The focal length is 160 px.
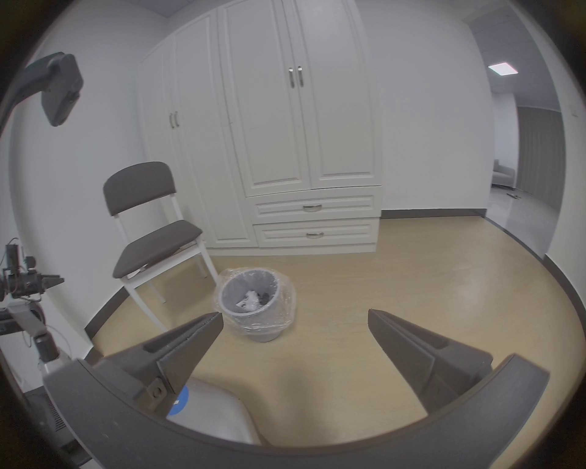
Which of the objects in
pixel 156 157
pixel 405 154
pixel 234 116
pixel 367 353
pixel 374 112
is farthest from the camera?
pixel 405 154

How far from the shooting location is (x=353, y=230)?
936 millimetres

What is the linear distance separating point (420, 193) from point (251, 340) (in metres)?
1.737

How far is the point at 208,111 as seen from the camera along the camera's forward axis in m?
0.702

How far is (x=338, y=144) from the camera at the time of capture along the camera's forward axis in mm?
723

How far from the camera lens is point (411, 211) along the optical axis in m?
1.323

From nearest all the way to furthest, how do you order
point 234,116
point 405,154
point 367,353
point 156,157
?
point 367,353, point 234,116, point 156,157, point 405,154

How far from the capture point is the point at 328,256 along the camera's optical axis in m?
1.038

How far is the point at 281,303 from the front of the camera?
1.617 ft

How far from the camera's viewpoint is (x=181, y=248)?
0.529 metres

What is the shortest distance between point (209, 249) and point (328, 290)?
3.223ft

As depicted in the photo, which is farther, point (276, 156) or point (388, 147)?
point (388, 147)

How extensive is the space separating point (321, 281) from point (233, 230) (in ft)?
2.223

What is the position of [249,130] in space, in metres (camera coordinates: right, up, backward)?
(-0.237, 0.562, -0.743)

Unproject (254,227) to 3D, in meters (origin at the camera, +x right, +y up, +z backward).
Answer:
(-0.258, 0.047, -1.036)

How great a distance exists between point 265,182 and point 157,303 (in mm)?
1042

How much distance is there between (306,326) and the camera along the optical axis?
617mm

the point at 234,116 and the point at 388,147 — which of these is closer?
the point at 234,116

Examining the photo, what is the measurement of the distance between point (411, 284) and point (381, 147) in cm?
72.9

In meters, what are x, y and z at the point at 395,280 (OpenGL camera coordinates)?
(0.554, -0.249, -0.751)

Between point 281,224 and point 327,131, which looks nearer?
point 327,131

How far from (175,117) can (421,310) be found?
1.745 meters

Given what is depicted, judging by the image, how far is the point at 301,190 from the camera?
2.853 ft
